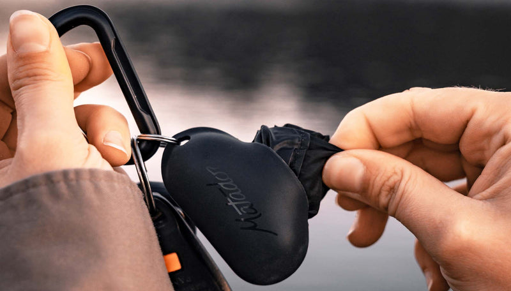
Quick question, how long is the black carabiner?
A) 6.7 centimetres
B) 31.5 centimetres
C) 68.1 centimetres
D) 14.6 centimetres

A

Estimate the teardrop-shaped case's real width, not how big it looks in the image.
A) 2.1 centimetres
B) 4.4 centimetres

B

Please tell me the depth of the black carabiner as seen from the camera.
A) 30.6 centimetres
B) 15.2 centimetres
C) 7.6 centimetres
D) 61.4 centimetres

A

